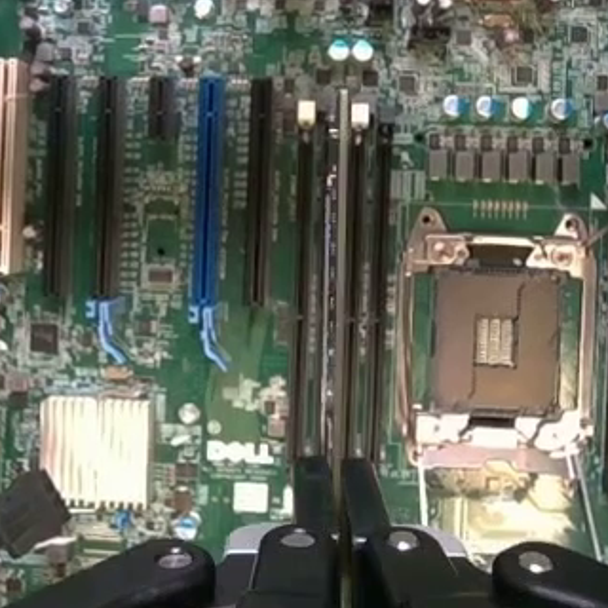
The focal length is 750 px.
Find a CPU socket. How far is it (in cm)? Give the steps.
Position in the image: (498, 339)
Endpoints: (492, 459), (499, 236)
Size in pixels = √((499 − 492)² + (459 − 236)²) = 223 px
Physical size ≈ 8.6 cm
Depth = focal length × physical size / size in pixels = 750 × 8.6 / 223 = 28.9 cm
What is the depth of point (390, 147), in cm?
29.7
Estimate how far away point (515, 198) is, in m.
0.298
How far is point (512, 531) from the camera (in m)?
0.298
